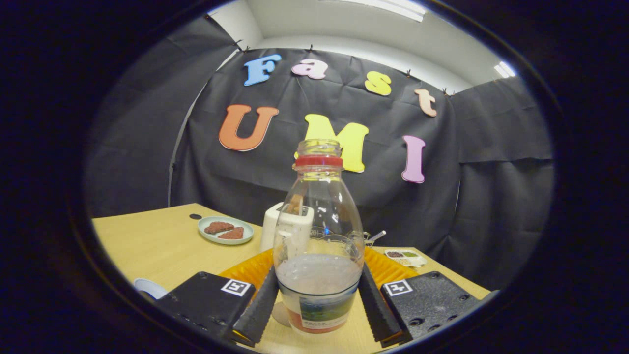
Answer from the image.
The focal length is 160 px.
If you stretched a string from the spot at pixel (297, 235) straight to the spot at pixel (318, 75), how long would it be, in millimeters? approx 1080 mm
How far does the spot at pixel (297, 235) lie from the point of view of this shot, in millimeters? Maybe 85 mm.
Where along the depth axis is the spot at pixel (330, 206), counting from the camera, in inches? It's 3.5 in away.
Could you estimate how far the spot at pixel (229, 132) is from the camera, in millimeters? I'd estimate 732 mm.
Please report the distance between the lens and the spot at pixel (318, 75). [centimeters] 80.1 cm or so.
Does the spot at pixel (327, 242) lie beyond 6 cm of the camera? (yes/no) Yes
